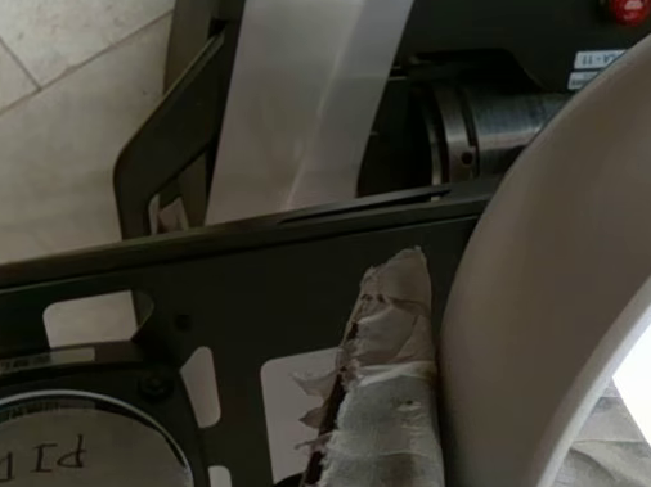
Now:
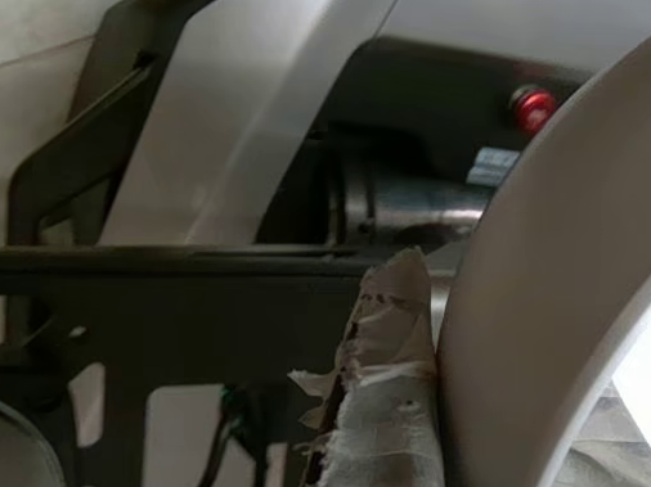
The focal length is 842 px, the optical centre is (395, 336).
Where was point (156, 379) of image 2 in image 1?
[264, 353]
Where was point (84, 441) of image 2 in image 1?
[204, 422]
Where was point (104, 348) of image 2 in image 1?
[208, 331]
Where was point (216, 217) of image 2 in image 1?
[315, 173]
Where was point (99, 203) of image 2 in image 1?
[201, 178]
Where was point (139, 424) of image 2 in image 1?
[256, 398]
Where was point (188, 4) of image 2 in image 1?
out of view
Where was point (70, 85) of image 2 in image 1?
[160, 64]
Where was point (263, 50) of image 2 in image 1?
out of view
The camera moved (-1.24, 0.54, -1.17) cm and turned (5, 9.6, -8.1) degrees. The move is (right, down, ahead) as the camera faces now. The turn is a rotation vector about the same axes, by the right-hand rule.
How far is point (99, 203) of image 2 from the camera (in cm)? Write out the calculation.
In image 1: (201, 178)
Lens distortion: small
Corrected for the turn = (201, 178) rotated by (-5, -9.6, 8.1) degrees = (70, 210)
Disparity in x = 70 - 99 = -29 px
Pixels from centre = 70 - 395 = -325 px
Depth = (focal length * move right - pixels from centre * move ahead) / disparity = (842 * (-1.24) - (-325) * (-1.17)) / (-29) = (-1044.08 - 380.25) / (-29) = -1424.33 / (-29) = 49.1 cm
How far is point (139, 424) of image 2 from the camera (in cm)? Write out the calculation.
In image 1: (256, 398)
Lens distortion: small
Corrected for the turn = (256, 398) rotated by (-5, -9.6, 8.1) degrees = (91, 445)
Disparity in x = 91 - 139 = -48 px
Pixels from centre = 91 - 395 = -304 px
Depth = (focal length * move right - pixels from centre * move ahead) / disparity = (842 * (-1.24) - (-304) * (-1.17)) / (-48) = (-1044.08 - 355.68) / (-48) = -1399.76 / (-48) = 29.2 cm
